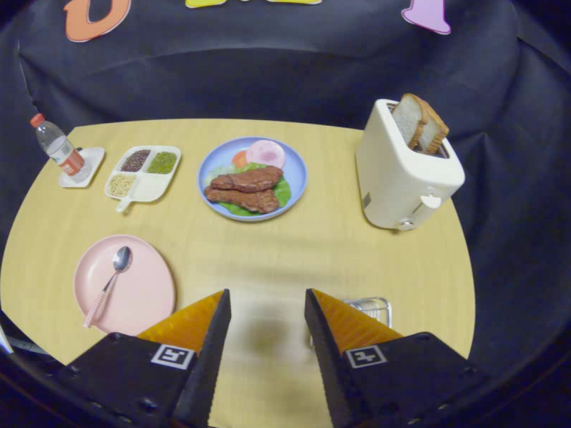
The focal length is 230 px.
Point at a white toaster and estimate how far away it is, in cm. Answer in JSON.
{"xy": [411, 178], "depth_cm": 26.5}
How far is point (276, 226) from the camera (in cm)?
38.5
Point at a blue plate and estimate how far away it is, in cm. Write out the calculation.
Location: (218, 159)
Opposite edges: (197, 179), (306, 179)
Size in pixels = 306 - 197 = 109 px
True size ≈ 20.8 cm
Distance from the camera = focal length · true size / size in pixels = 230 · 20.8 / 109 = 43.9 cm
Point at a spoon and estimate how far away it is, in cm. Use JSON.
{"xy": [124, 255], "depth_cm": 32.3}
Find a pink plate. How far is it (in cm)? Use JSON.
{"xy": [139, 299], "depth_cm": 28.6}
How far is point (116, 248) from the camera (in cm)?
33.0
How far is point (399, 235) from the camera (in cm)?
36.7
